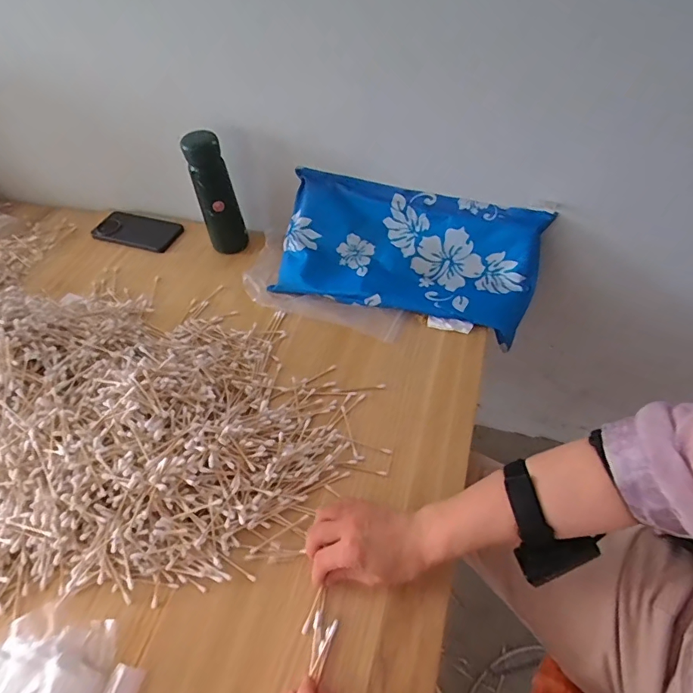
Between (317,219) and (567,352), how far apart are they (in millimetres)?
443

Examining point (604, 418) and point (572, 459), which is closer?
point (572, 459)

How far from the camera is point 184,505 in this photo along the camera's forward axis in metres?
0.46

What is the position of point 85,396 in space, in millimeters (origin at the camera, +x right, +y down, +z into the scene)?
(-298, 57, 518)

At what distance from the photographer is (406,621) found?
0.41 meters

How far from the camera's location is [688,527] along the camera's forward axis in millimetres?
314

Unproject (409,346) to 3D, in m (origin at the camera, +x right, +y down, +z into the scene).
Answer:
(0.083, 0.000, 0.594)

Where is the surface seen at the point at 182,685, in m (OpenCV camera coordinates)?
(-0.144, 0.297, 0.398)

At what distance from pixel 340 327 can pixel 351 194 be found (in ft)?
0.62

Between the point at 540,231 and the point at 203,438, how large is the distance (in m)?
0.46

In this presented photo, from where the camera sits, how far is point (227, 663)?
0.41 m

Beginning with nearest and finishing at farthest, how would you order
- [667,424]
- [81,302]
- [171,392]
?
[667,424]
[171,392]
[81,302]

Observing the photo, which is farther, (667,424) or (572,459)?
(572,459)

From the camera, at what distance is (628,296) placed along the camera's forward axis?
0.60 meters

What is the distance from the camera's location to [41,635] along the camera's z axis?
0.40 meters

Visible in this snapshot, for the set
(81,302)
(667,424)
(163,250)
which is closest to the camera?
(667,424)

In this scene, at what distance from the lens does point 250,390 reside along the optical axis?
56.5cm

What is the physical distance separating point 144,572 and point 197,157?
51.2 cm

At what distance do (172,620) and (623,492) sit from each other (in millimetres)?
407

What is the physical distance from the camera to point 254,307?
655 millimetres

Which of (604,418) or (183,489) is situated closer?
(183,489)

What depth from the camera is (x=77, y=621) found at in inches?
16.74

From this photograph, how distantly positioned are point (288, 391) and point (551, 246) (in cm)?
38.3
